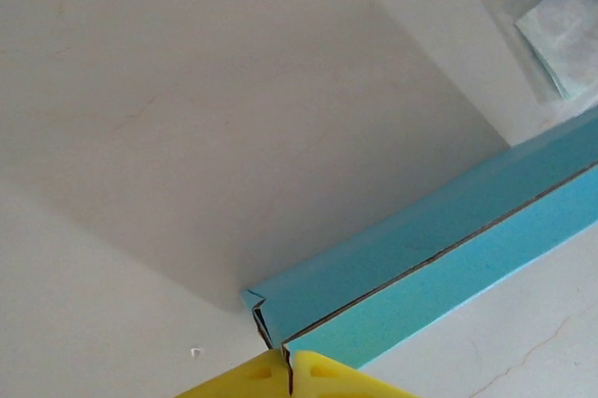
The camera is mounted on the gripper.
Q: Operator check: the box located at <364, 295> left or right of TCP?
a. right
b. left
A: a. right
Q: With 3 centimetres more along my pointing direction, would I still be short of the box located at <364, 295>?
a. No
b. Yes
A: a. No
